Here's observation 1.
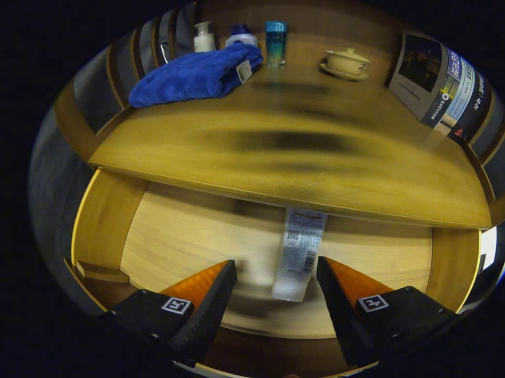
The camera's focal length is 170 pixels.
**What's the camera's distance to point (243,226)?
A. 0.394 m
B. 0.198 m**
B

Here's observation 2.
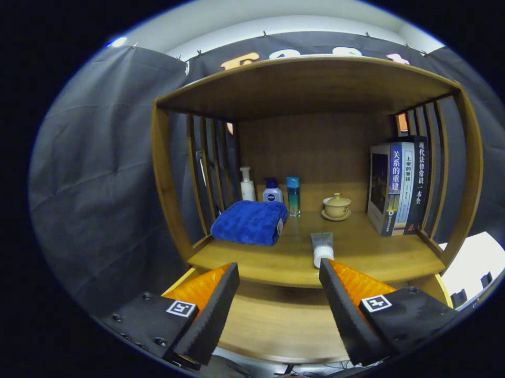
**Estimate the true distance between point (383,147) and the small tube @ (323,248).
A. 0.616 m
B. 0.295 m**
B

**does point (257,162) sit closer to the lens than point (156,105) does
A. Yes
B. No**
B

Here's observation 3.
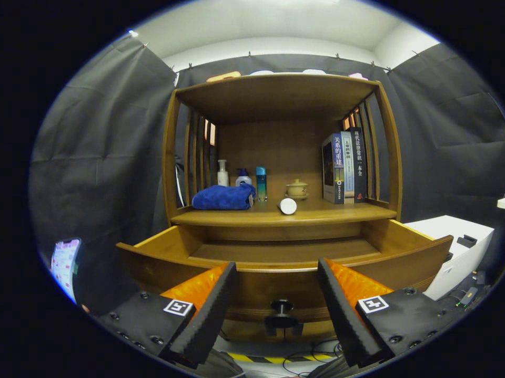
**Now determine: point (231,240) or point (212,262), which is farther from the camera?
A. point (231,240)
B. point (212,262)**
A

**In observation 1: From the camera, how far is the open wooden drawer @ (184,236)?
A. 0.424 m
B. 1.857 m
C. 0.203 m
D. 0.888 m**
C

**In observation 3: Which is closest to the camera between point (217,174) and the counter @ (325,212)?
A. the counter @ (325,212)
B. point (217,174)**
A

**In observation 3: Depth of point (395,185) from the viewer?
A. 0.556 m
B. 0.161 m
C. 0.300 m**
C

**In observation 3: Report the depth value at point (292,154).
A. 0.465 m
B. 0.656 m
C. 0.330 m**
B

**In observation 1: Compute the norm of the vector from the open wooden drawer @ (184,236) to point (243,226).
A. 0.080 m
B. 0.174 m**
A

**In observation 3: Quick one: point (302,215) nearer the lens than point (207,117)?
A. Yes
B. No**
A

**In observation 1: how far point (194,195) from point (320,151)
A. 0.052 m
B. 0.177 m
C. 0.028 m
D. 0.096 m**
B

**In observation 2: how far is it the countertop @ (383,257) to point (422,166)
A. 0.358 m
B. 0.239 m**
B

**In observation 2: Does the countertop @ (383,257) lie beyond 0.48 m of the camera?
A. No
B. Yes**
A

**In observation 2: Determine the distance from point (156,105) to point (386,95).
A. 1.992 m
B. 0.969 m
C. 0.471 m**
C

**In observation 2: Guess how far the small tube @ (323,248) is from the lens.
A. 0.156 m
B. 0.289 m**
B

